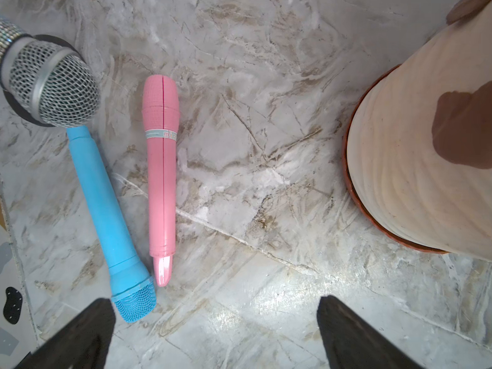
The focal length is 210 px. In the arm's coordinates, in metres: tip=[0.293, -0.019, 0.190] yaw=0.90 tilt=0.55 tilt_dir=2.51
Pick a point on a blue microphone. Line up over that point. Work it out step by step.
Blue microphone: at (105, 204)
Spot straight below the gripper: (220, 242)
Error right in the picture ≈ -0.138 m
Error up in the picture ≈ 0.046 m
Picture right, in the arm's axes = (cos(yaw), sin(yaw)) = (cos(0.90), sin(0.90)) = (0.622, 0.783)
Picture up, in the arm's axes = (-sin(yaw), cos(yaw)) = (-0.783, 0.622)
Move = error right · picture right + error up · picture up = -0.138 · (0.622, 0.783) + 0.046 · (-0.783, 0.622) = (-0.122, -0.079) m
New position = tip + move = (0.293, -0.019) + (-0.122, -0.079) = (0.171, -0.098) m
Length of the move = √((-0.122)² + (-0.079)²) = 0.145 m
Lined up to begin with (within 0.02 m)? 0.145 ≥ 0.02, so no
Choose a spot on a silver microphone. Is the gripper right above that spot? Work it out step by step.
Silver microphone: at (50, 87)
Spot straight below the gripper: (220, 242)
Error right in the picture ≈ -0.105 m
Error up in the picture ≈ 0.112 m
Picture right, in the arm's axes = (cos(yaw), sin(yaw)) = (cos(0.90), sin(0.90)) = (0.622, 0.783)
Picture up, in the arm's axes = (-sin(yaw), cos(yaw)) = (-0.783, 0.622)
Move = error right · picture right + error up · picture up = -0.105 · (0.622, 0.783) + 0.112 · (-0.783, 0.622) = (-0.153, -0.013) m
New position = tip + move = (0.293, -0.019) + (-0.153, -0.013) = (0.140, -0.032) m
Length of the move = √((-0.153)² + (-0.013)²) = 0.154 m
Lined up (within 0.02 m)? 0.154 ≥ 0.02, so no
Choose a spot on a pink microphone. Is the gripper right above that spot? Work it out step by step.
Pink microphone: at (160, 175)
Spot straight below the gripper: (220, 242)
Error right in the picture ≈ -0.070 m
Error up in the picture ≈ 0.077 m
Picture right, in the arm's axes = (cos(yaw), sin(yaw)) = (cos(0.90), sin(0.90)) = (0.622, 0.783)
Picture up, in the arm's axes = (-sin(yaw), cos(yaw)) = (-0.783, 0.622)
Move = error right · picture right + error up · picture up = -0.070 · (0.622, 0.783) + 0.077 · (-0.783, 0.622) = (-0.104, -0.007) m
New position = tip + move = (0.293, -0.019) + (-0.104, -0.007) = (0.189, -0.026) m
Length of the move = √((-0.104)² + (-0.007)²) = 0.104 m
Lined up (within 0.02 m)? 0.104 ≥ 0.02, so no
